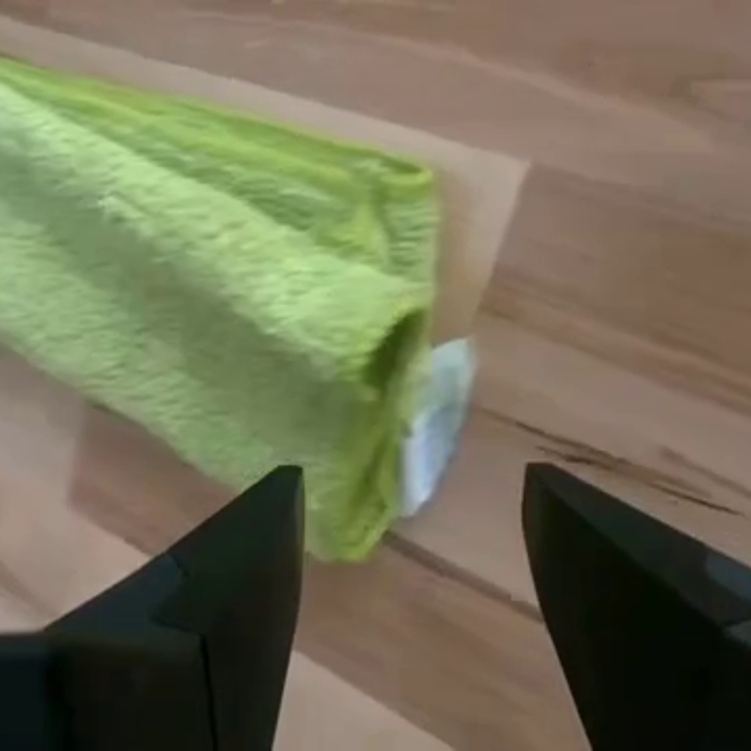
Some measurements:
How far is it, along the gripper's heading, from the fingertips to the towel near <184, 249> in millimetres? Just the number. 61
Left or right: which way must the jaws travel to line up with the towel near <184, 249>? left
